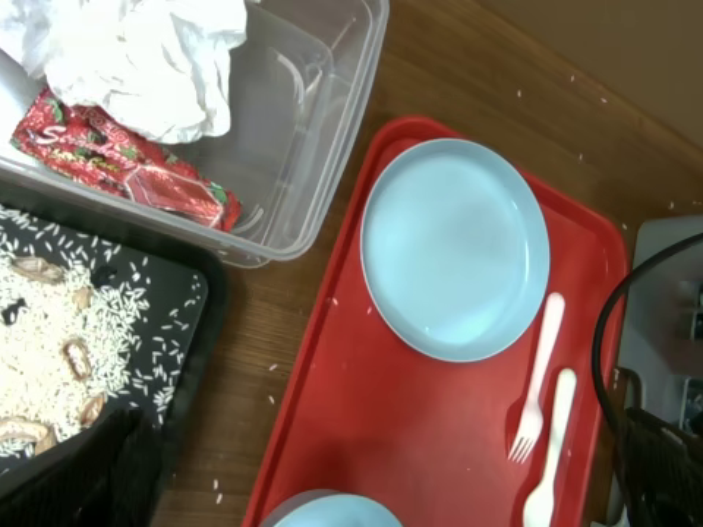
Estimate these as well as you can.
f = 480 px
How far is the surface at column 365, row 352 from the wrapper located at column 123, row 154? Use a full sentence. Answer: The actual distance between the surface at column 365, row 352 and the wrapper located at column 123, row 154 is close to 0.216m.
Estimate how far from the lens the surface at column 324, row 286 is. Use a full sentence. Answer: The z-distance from the camera to the surface at column 324, row 286 is 0.363m.
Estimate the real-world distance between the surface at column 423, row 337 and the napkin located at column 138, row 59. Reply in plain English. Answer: Straight-line distance, the surface at column 423, row 337 to the napkin located at column 138, row 59: 0.275m.
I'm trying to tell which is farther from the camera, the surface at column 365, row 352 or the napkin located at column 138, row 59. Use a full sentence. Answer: Comparing the surface at column 365, row 352 with the napkin located at column 138, row 59, the object at greater depth is the surface at column 365, row 352.
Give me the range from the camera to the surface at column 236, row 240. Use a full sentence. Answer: The distance from the camera to the surface at column 236, row 240 is 0.275m.
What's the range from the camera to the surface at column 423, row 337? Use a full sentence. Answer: Measured from the camera, the surface at column 423, row 337 is 0.382m away.
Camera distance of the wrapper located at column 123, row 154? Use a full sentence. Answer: The wrapper located at column 123, row 154 lies at roughly 0.315m from the camera.
